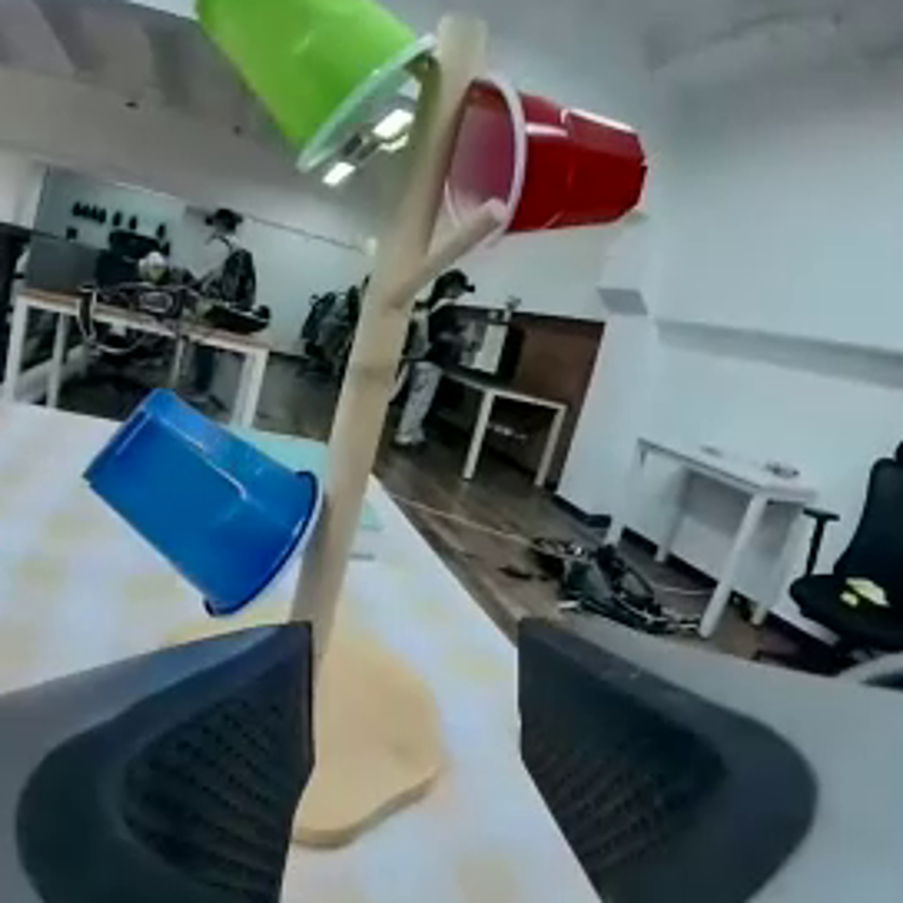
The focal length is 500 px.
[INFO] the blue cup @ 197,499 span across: 5.4 cm
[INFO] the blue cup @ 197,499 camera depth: 17.5 cm
